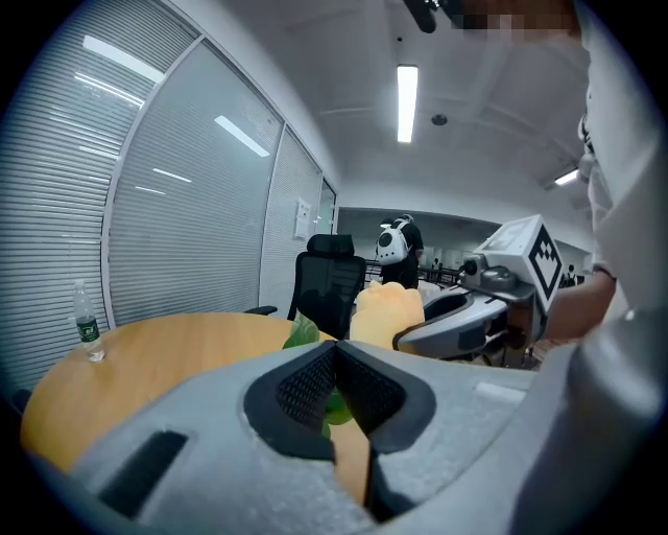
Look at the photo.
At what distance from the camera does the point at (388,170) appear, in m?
2.98
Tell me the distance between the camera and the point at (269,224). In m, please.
1.40
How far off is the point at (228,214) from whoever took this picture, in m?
0.96
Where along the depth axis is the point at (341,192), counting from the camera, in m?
3.31
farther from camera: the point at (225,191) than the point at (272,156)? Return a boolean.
False
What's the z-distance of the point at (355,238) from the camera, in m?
3.86
